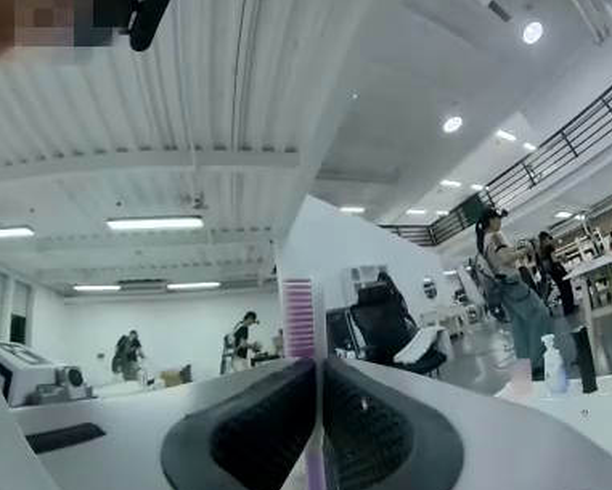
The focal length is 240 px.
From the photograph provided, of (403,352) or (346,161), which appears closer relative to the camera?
(403,352)

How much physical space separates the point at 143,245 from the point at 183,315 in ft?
8.171

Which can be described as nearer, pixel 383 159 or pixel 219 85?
pixel 219 85

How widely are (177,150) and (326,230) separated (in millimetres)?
3038

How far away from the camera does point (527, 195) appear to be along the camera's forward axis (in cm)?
438.1

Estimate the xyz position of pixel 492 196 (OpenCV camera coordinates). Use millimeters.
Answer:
(5237, -1344, 5694)

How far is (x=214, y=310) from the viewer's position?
559.2 cm

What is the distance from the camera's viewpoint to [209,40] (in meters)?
1.244

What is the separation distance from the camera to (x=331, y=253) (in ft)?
14.445

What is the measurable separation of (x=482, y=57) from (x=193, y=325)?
30.865ft

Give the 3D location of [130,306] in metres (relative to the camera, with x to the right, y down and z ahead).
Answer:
(-4.204, 1.474, 5.075)

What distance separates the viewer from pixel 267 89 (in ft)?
5.568

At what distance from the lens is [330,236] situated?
4.550m

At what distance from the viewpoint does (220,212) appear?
3.331m

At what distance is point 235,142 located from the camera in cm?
214.8

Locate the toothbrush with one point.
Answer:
[297,315]

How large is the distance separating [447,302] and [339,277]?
3.154 m

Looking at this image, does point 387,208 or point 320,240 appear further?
point 387,208
